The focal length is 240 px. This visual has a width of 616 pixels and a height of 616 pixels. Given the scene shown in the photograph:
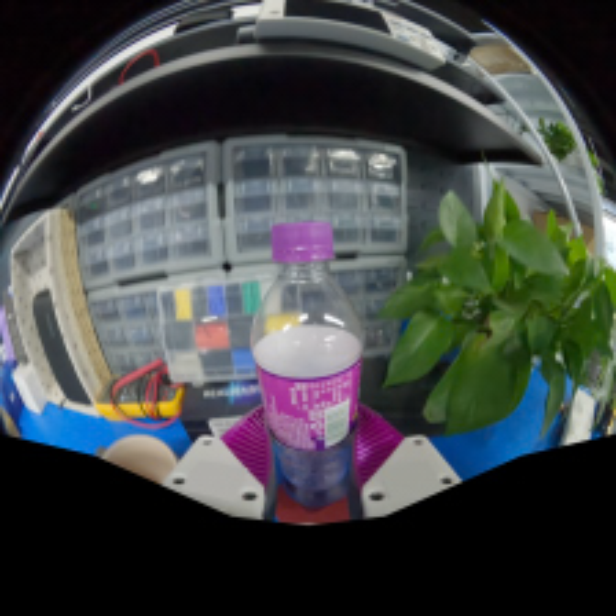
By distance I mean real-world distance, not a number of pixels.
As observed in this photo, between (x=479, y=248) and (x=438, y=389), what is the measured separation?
176mm

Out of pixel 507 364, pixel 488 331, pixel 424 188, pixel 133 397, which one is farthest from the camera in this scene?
pixel 424 188

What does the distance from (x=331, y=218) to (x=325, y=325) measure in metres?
0.267

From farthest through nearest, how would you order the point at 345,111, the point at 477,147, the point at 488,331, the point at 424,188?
1. the point at 424,188
2. the point at 477,147
3. the point at 345,111
4. the point at 488,331

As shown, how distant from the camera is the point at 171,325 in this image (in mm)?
280

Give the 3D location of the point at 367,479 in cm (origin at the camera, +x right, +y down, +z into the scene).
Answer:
(2.2, 6.4, 7.0)

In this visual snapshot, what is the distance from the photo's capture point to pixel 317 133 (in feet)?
1.307

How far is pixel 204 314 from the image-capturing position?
0.287 metres

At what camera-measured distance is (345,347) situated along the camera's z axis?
9.9cm

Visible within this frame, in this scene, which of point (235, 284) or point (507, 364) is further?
point (235, 284)

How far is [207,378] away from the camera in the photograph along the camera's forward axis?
294 mm

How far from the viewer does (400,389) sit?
25.3 cm

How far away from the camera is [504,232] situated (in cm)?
17.3

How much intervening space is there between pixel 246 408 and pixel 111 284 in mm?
288

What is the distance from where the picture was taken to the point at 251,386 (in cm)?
30.1

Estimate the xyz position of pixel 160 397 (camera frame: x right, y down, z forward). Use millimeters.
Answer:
(-210, 128, 276)

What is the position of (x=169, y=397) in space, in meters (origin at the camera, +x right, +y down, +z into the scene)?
(-0.198, 0.128, 0.281)

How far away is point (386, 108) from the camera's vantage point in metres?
0.270

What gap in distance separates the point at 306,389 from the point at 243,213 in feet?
0.885

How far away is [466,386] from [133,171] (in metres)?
0.478

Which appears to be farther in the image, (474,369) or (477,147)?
(477,147)

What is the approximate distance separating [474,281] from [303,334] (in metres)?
0.167

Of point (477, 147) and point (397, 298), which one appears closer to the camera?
point (397, 298)
